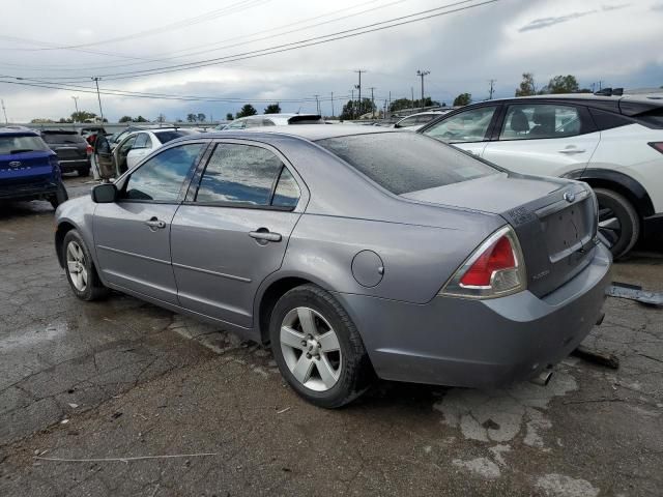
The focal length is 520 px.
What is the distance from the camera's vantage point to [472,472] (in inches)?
93.0

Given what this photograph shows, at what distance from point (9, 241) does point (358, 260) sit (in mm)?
7370

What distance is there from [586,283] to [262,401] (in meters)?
1.91

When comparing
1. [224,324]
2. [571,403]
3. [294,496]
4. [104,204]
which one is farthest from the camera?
[104,204]

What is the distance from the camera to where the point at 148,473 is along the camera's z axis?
96.4 inches

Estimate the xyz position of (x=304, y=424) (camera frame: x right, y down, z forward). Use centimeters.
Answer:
(-15, 95, 279)

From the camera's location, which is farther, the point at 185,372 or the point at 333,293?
the point at 185,372

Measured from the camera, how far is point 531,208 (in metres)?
2.49

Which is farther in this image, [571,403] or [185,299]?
[185,299]

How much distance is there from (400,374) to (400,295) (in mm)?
423

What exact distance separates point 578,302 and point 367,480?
52.7 inches

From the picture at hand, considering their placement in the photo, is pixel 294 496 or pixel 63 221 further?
pixel 63 221

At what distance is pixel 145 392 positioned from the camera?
3182 mm

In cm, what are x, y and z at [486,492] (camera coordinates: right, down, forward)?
(67, 105, 224)

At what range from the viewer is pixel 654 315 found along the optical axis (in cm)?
403

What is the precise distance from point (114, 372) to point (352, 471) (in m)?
1.89

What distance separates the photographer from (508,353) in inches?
89.9

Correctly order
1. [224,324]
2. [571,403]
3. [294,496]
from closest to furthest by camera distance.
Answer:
[294,496] → [571,403] → [224,324]

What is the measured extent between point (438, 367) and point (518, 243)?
0.68 meters

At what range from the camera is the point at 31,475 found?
247 centimetres

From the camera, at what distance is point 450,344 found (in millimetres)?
2367

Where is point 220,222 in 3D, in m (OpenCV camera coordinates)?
(-0.70, -0.17, 3.25)

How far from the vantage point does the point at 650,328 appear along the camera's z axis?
3787 millimetres
